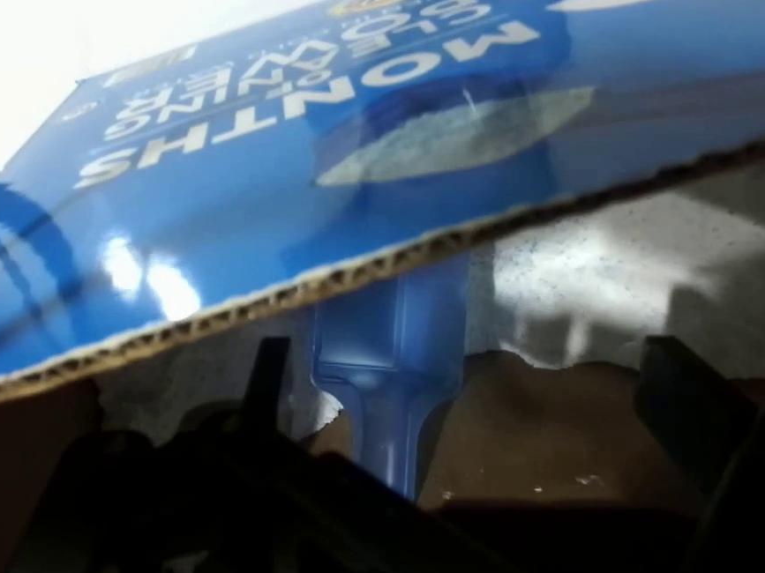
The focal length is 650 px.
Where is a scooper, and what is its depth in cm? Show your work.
Location: (388, 354)
Edges: (312, 371), (461, 378)
Apparent span = √((461 − 312)² + (378 − 371)²) = 149 px
Physical span ≈ 5.8 cm
Distance from the camera = focal length × physical span / apparent span = 650 × 5.8 / 149 = 25.3 cm
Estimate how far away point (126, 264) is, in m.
0.115
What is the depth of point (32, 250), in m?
0.136
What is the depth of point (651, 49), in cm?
12.6
